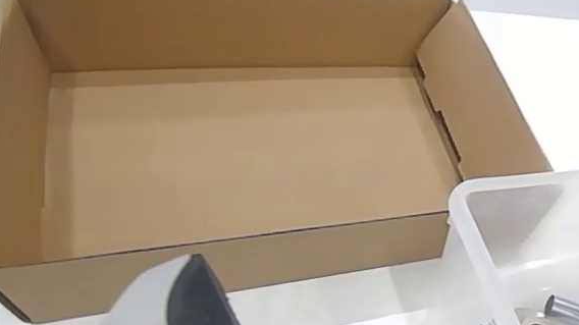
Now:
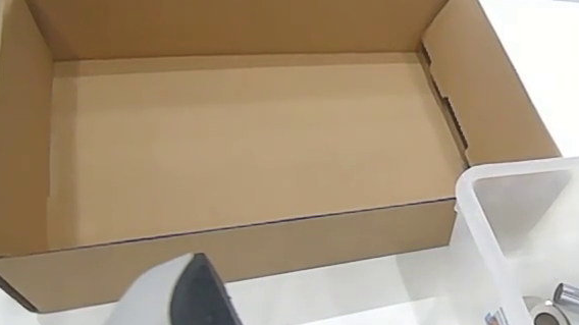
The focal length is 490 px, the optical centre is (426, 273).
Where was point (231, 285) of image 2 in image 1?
[227, 291]
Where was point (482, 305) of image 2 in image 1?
[474, 316]
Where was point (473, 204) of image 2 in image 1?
[466, 217]
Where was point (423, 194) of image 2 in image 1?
[416, 207]
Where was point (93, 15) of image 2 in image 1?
[90, 28]
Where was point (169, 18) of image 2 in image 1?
[166, 31]
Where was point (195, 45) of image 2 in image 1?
[191, 58]
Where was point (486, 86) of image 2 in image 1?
[479, 100]
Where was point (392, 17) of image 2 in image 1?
[387, 33]
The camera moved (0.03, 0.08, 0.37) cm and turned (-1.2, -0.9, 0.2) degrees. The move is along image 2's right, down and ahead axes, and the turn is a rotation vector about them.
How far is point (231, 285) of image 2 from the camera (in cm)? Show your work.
Match in image 1: (227, 291)
Lens distortion: small
Without the rotation = (227, 291) rotated by (1.2, 0.9, -0.2) degrees = (236, 281)
Disparity in x = 236 - 231 = 5 px, too small to triangulate
Depth by eye ≈ 30.6 cm
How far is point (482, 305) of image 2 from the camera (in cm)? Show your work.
Match in image 1: (474, 316)
Lens distortion: small
Without the rotation = (474, 316) rotated by (1.2, 0.9, -0.2) degrees = (482, 306)
Disparity in y = 306 - 305 = 1 px, too small to triangulate
Depth by eye ≈ 27.4 cm
